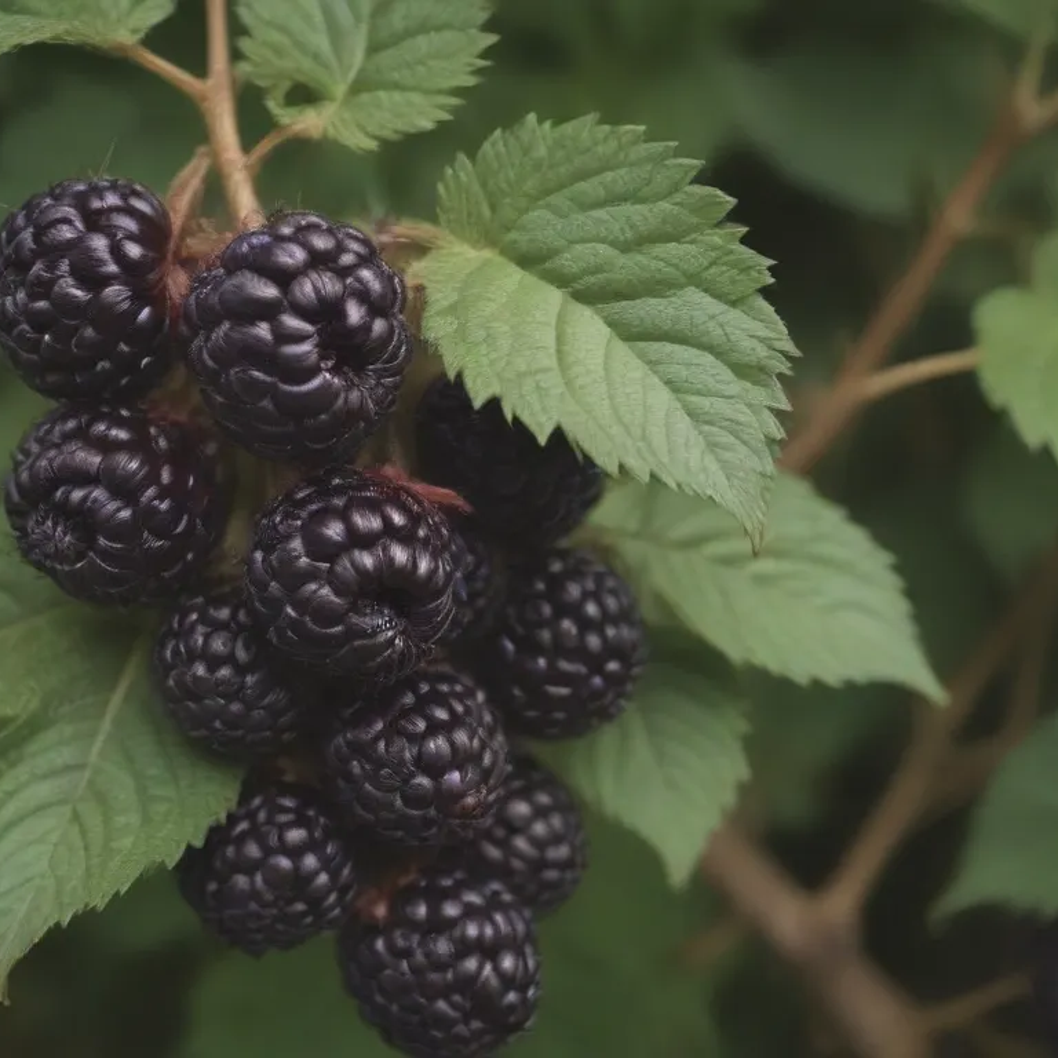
how wide the green leaf at (612, 306) is? Roughly is fine. Don't use digits.
Answer: one inch
How far off is the blackberry at (299, 338) from whoever took this picture? Roughly is fine. Don't use digits.
Answer: seven inches
